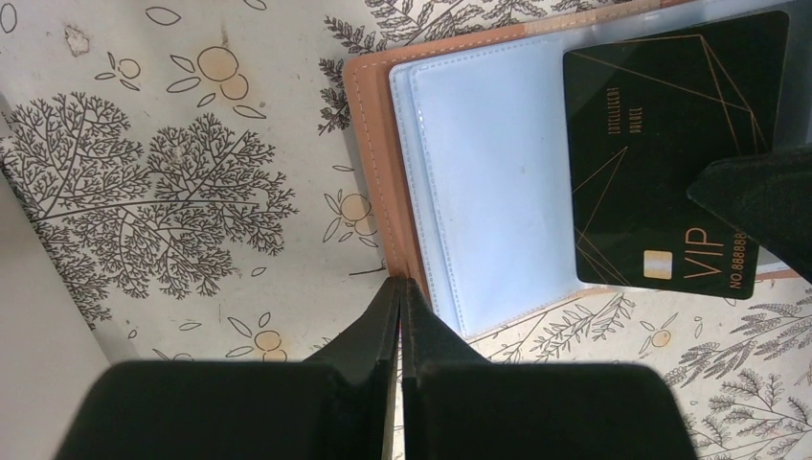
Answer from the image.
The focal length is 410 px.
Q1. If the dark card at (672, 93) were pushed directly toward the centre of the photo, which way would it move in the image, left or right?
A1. left

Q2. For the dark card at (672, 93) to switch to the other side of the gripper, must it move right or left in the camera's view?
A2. left

